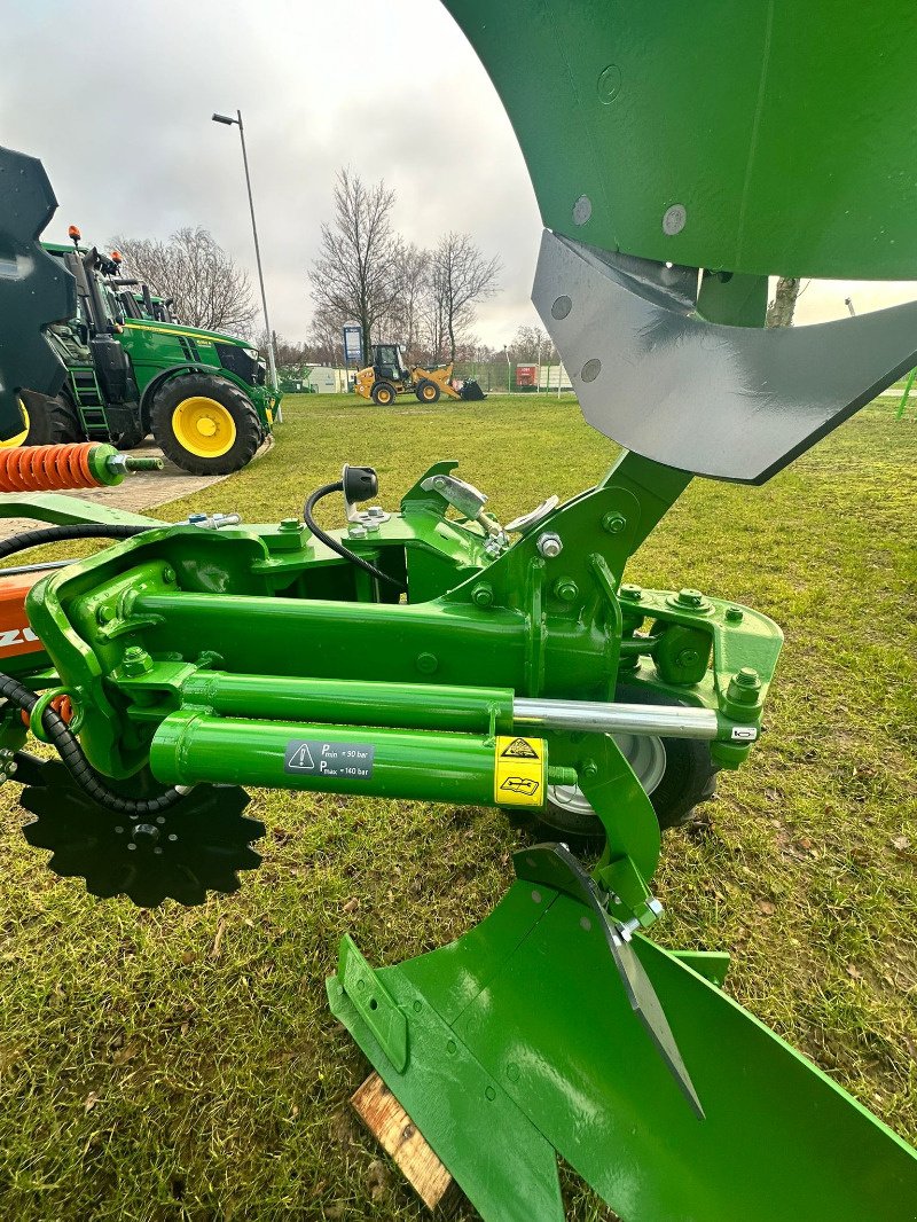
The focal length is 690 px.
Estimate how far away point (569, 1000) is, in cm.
156.3
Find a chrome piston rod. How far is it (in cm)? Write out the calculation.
Position in the image: (616, 718)
Opposite edges: (512, 710), (715, 725)
Apparent span = sqrt((715 - 512)**2 + (725 - 710)**2) = 204 px
Actual span ~ 36.9 cm
Depth = focal length * actual span / apparent span = 690 * 36.9 / 204 = 124.8 cm
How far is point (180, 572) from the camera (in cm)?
163.9
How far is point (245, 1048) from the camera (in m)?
1.67
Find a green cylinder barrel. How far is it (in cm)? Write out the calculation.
Position in the image: (344, 761)
Opposite edges: (153, 743), (564, 773)
Apparent span = sqrt((564 - 153)**2 + (773 - 743)**2) = 412 px
Actual span ~ 67.2 cm
Depth = focal length * actual span / apparent span = 690 * 67.2 / 412 = 112.5 cm
